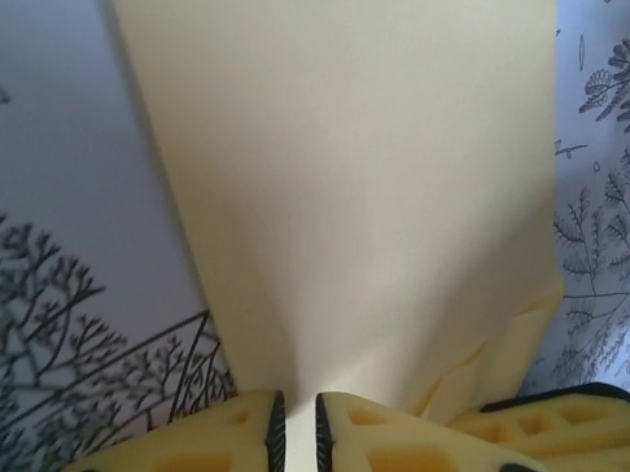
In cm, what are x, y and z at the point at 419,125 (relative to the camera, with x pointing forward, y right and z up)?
(10.0, 2.0, 2.2)

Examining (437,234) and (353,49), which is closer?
(353,49)

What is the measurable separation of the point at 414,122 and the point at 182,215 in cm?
5.0

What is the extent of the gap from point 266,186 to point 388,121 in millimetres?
28

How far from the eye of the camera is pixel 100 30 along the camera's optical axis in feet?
0.201

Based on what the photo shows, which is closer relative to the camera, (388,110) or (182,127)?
(182,127)

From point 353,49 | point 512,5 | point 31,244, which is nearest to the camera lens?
point 31,244

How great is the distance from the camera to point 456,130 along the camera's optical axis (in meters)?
0.107

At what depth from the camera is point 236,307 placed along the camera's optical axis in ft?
0.280

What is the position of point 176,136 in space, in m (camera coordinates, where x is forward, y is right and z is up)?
(0.071, -0.020, 0.014)

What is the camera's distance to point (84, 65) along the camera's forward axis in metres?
0.061

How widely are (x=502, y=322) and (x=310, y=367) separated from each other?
0.065 metres

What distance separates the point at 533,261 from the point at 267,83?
0.097 meters

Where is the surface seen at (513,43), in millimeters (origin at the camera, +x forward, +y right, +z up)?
(111, 43, 42)

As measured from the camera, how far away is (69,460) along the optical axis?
7.4 cm

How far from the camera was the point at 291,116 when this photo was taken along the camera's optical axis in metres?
0.082

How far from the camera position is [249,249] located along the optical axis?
8.4 cm

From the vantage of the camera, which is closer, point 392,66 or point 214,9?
point 214,9

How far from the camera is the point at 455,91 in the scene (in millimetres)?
104

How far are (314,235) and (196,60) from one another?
0.120 feet

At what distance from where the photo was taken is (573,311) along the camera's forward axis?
16.5 centimetres

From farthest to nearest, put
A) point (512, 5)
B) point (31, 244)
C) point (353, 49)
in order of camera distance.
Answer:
point (512, 5) > point (353, 49) > point (31, 244)

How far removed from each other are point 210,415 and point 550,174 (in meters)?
0.105
